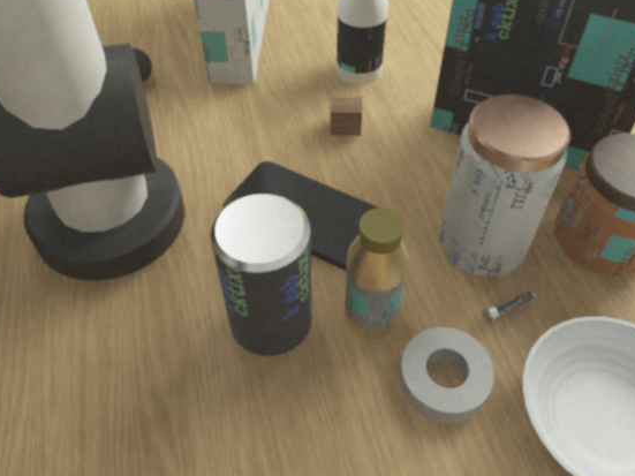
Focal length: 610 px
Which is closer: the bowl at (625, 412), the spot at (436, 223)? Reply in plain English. I'd say the bowl at (625, 412).
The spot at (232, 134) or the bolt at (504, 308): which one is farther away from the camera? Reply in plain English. That's the spot at (232, 134).
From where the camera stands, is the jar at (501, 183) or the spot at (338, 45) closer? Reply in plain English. Pretty sure it's the jar at (501, 183).
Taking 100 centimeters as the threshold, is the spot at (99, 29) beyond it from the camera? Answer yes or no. No
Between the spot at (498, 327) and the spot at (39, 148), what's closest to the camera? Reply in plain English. The spot at (39, 148) sits closer.
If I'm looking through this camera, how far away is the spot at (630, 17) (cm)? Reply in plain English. 47.3 centimeters from the camera.
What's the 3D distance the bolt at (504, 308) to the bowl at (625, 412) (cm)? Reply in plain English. Close to 11.2 centimeters.
